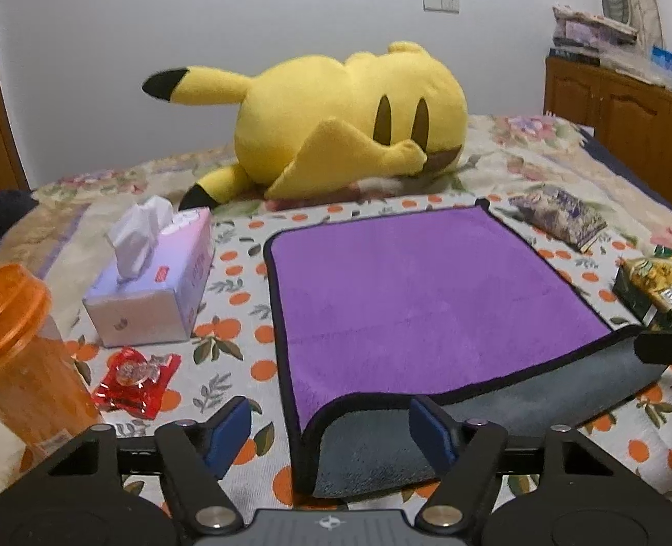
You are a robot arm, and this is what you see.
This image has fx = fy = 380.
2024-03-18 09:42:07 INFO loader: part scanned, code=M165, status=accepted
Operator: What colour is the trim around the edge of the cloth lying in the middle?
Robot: The trim is black.
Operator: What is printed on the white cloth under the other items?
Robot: Orange fruits and leaves
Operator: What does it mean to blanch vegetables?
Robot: Boil briefly, then cool in ice water
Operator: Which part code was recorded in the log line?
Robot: The recorded part code was M165.
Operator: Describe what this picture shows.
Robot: A robot gripper faces a partly folded purple cloth on a fruit-print sheet, with a tissue box, small packets and an orange container around it and a large yellow plush toy lying behind.
Operator: How far is the spot at column 235, row 494 from me, looking through this camera? Round it.
Robot: The spot at column 235, row 494 sits about 8 inches away.
Operator: How far do you reckon the orange bottle at column 4, row 355 is from the tissue box at column 153, row 283? Round it.
Robot: It comes to 6 inches.
